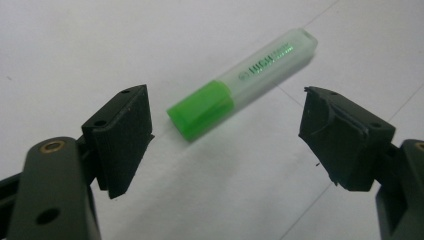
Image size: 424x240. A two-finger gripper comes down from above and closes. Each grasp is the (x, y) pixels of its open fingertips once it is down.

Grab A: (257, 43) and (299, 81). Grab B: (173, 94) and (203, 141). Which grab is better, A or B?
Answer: A

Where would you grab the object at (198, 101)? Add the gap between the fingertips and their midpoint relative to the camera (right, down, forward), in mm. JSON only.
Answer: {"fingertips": [[223, 56], [279, 106]], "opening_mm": 58, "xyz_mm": [27, -29, 157]}

